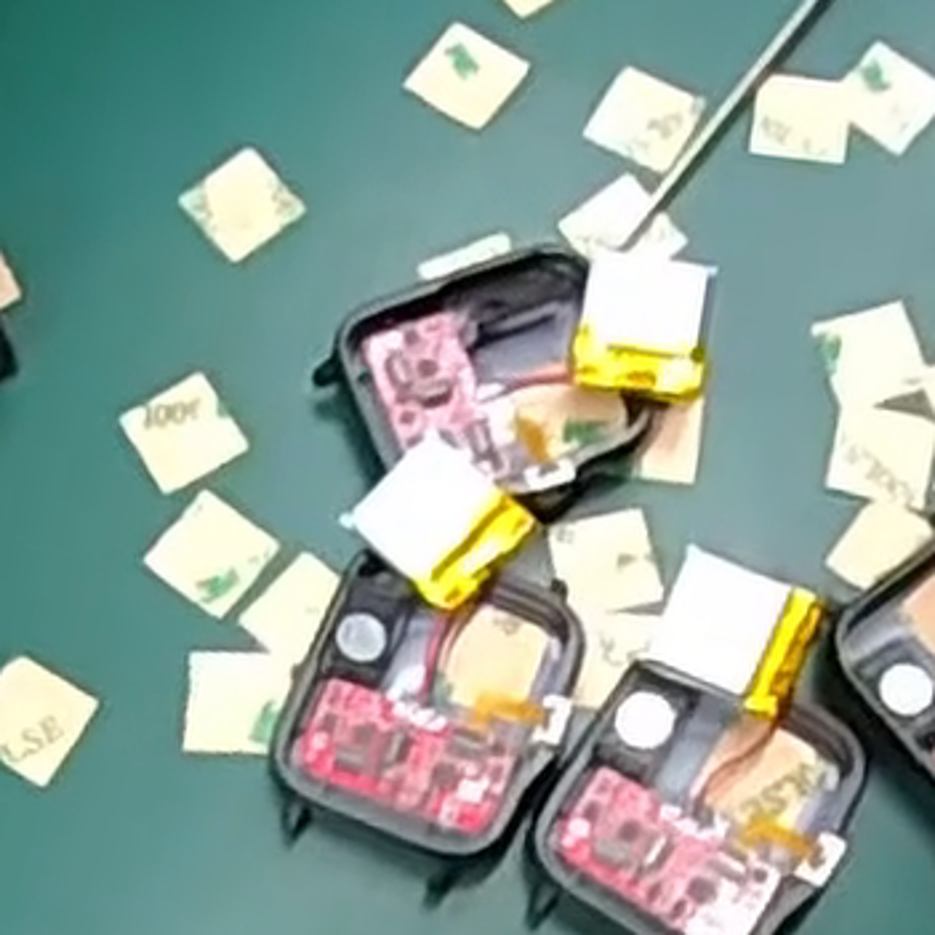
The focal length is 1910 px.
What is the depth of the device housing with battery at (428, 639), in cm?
27.9
